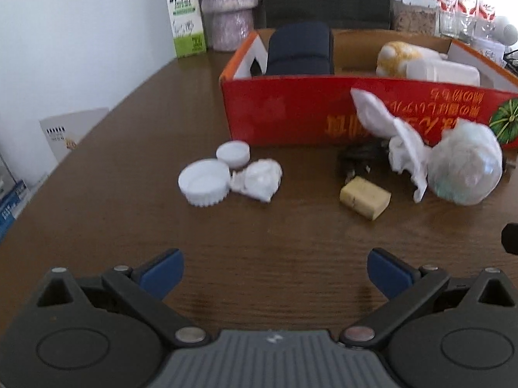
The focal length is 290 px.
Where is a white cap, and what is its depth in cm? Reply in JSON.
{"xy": [202, 181], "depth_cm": 21.9}
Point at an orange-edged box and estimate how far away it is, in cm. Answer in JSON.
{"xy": [269, 110], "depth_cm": 24.4}
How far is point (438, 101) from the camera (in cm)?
22.2
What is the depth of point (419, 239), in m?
0.18
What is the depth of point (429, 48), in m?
0.39
